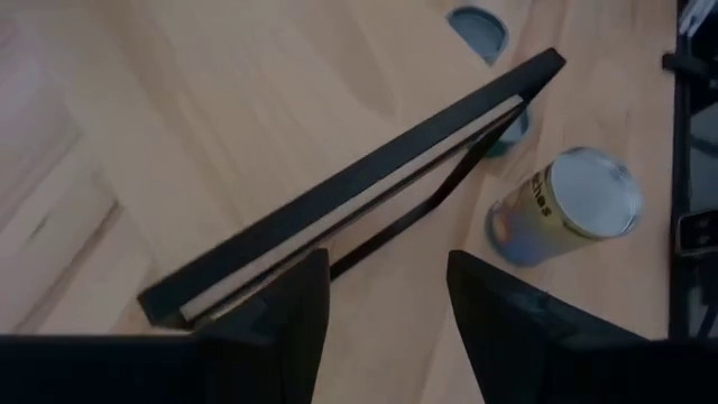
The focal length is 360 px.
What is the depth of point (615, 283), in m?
0.341
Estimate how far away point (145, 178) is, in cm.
16.0
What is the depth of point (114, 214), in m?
0.290
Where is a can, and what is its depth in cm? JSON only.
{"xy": [574, 207], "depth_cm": 24.9}
